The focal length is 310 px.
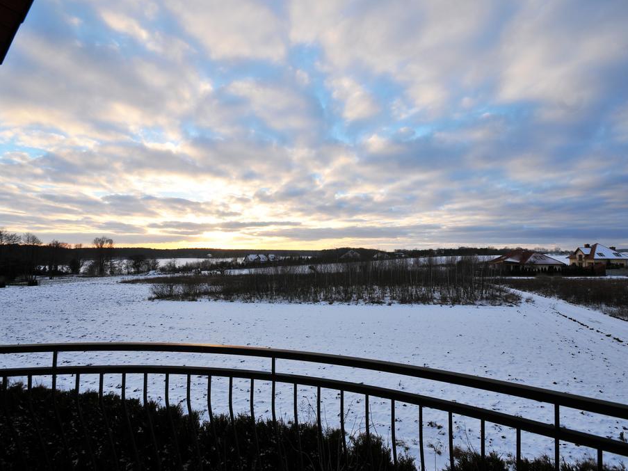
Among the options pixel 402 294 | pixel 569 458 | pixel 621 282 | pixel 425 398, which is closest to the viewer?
pixel 425 398

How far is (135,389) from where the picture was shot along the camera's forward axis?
7.70 meters

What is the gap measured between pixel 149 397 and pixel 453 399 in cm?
713

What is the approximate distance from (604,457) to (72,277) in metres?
79.6

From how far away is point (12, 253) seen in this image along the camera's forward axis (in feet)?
209

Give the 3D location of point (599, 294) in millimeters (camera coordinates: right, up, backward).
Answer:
(23912, -4929, -25946)

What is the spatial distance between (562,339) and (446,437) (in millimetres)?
11850

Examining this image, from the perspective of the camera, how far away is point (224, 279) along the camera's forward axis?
3921 cm

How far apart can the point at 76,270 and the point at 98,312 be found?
6938cm

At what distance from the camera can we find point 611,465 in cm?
517

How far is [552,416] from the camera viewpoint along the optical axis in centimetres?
736

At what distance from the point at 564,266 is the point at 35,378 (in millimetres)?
67267

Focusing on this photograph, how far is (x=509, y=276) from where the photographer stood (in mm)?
50786

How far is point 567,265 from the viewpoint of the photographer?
54.2 metres

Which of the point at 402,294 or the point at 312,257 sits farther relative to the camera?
the point at 312,257

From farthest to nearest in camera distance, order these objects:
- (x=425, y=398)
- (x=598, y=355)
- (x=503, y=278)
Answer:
(x=503, y=278) → (x=598, y=355) → (x=425, y=398)

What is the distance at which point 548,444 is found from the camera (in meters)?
5.82

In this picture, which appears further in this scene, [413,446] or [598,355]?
[598,355]

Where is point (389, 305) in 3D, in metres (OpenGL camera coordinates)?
(6.16, -5.75, -25.28)

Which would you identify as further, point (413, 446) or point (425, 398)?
point (413, 446)

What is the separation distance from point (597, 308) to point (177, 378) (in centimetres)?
2933

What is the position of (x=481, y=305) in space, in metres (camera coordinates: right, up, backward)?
(13.58, -5.62, -25.03)

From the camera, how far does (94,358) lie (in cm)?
1086
